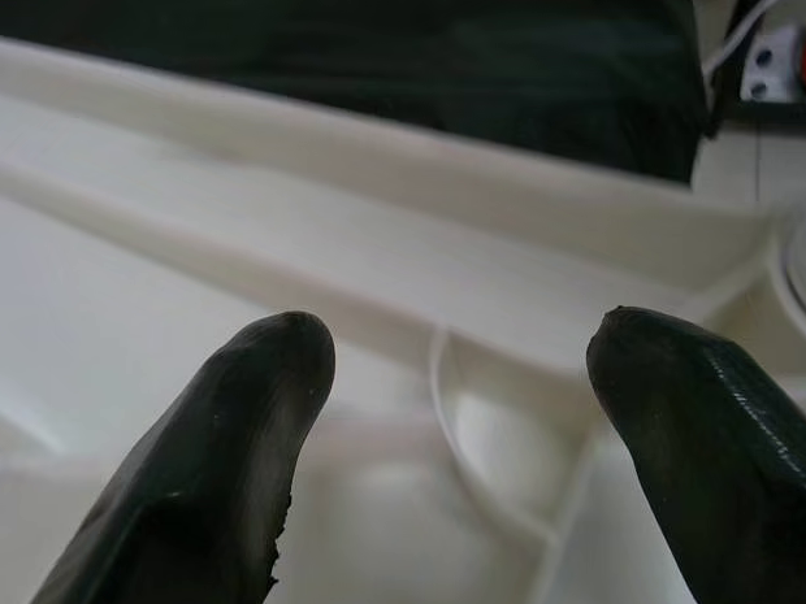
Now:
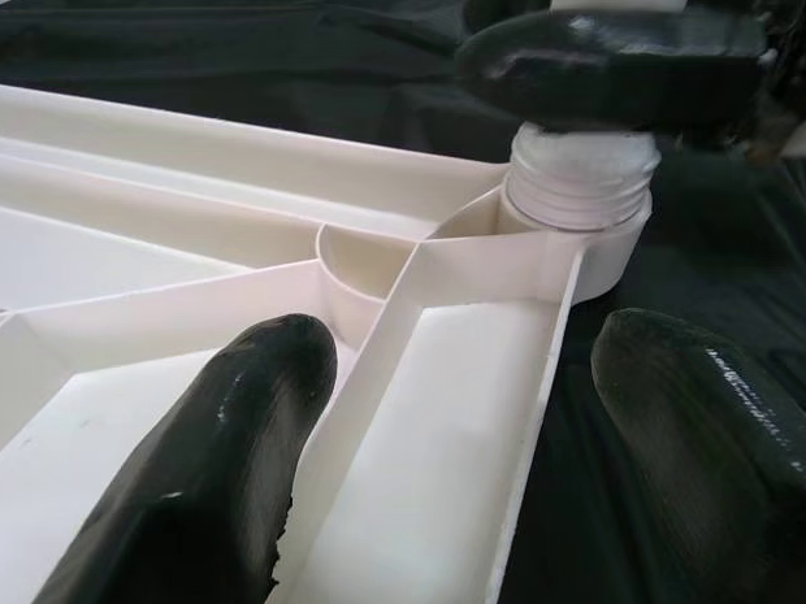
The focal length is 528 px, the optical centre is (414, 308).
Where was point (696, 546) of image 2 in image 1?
on the gripper
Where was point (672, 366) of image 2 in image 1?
on the gripper
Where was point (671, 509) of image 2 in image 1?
on the gripper
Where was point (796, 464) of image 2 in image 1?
on the gripper
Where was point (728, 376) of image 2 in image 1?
on the gripper
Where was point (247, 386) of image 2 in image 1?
on the gripper
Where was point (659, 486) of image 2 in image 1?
on the gripper
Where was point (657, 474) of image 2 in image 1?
on the gripper
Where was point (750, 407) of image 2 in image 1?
on the gripper
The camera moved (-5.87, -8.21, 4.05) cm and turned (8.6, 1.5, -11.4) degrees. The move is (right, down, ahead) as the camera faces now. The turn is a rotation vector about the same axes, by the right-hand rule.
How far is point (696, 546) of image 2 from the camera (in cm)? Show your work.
Match in image 1: it moves with the camera, so can't triangulate
Depth: about 6.7 cm
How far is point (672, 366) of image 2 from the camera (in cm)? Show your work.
Match in image 1: it moves with the camera, so can't triangulate
Depth: about 7.5 cm
